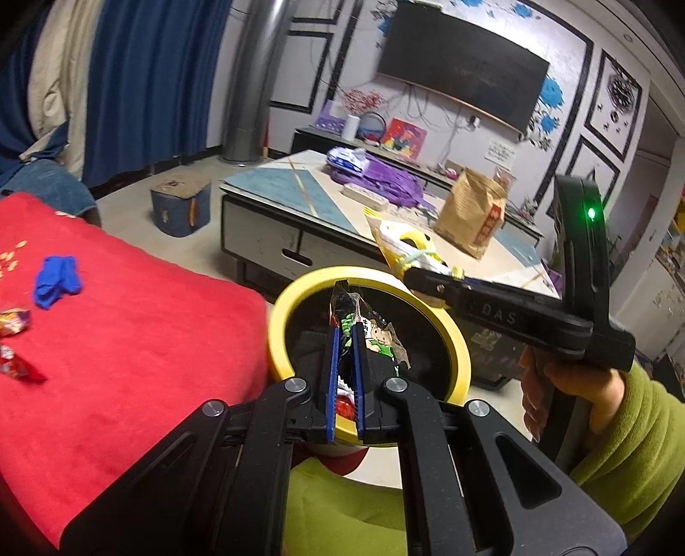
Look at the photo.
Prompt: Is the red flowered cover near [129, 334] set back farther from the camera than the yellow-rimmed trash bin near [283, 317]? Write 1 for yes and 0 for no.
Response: 0

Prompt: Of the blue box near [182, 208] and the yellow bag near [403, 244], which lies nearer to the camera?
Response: The yellow bag is closer.

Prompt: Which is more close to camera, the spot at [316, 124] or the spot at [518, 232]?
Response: the spot at [518, 232]

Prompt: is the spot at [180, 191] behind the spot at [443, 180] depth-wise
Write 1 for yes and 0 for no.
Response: 0

